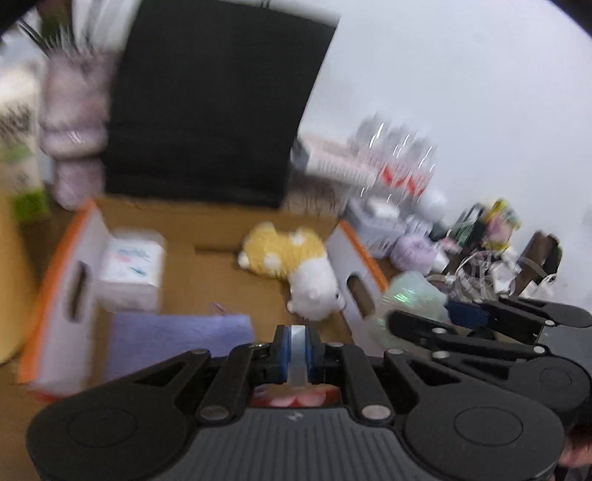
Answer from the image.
Input: Find the depth of the purple cloth located at (181, 337). Give it in cm.
Output: 23.3 cm
Input: Can you tell me which is farther away, the spot at pixel (104, 170) or the white tissue pack located at (131, 269)?
Output: the spot at pixel (104, 170)
Input: Tell me the distance from the camera to the open cardboard box located at (207, 236). Give it in cm.
Output: 31.8 cm
Input: Tell me the distance from the camera to the spot at pixel (488, 189). Give it in cm.
Output: 57.6 cm
Input: Give me the range from the camera to the spot at pixel (484, 196). Give it in cm.
Output: 59.1 cm
Input: How long would a straight line from the spot at pixel (302, 189) to the open cardboard box located at (207, 236) be? Give it in cm.
Output: 15.2 cm
